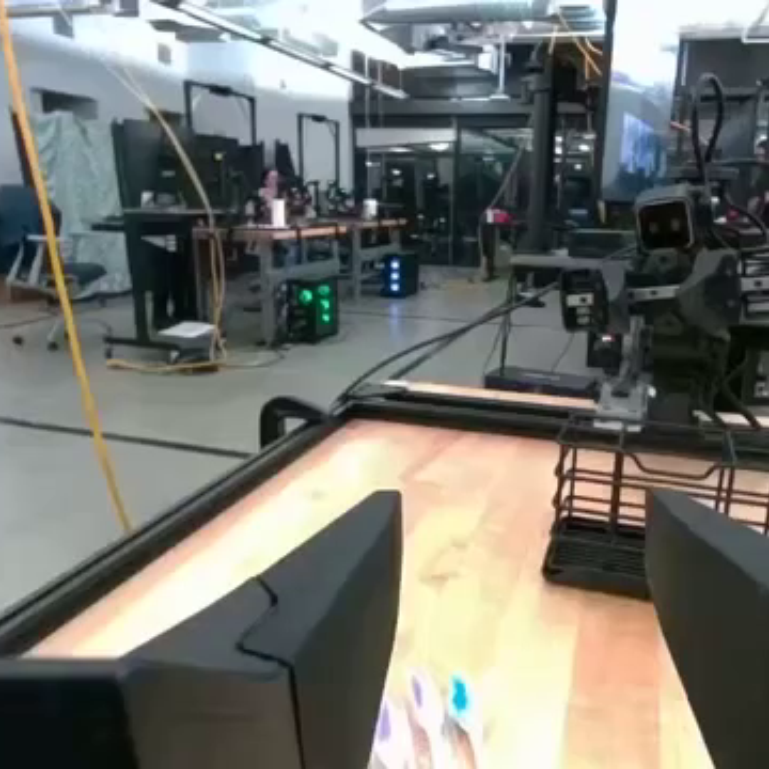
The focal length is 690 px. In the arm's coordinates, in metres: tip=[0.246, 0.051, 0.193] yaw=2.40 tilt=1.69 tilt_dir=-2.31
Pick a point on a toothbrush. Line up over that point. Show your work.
Toothbrush: at (428, 703)
Going straight down, the gripper lands: below the picture
Error right in the picture ≈ -0.022 m
Error up in the picture ≈ 0.201 m
Picture right, in the arm's axes = (cos(yaw), sin(yaw)) = (cos(2.40), sin(2.40)) = (-0.737, 0.675)
Picture up, in the arm's axes = (-sin(yaw), cos(yaw)) = (-0.675, -0.737)
Move = error right · picture right + error up · picture up = -0.022 · (-0.737, 0.675) + 0.201 · (-0.675, -0.737) = (-0.119, -0.163) m
Goal = tip + move = (0.246, 0.051) + (-0.119, -0.163) = (0.127, -0.112) m
Length of the move = √((-0.119)² + (-0.163)²) = 0.202 m
Already lined up (within 0.02 m)? 0.202 ≥ 0.02, so no
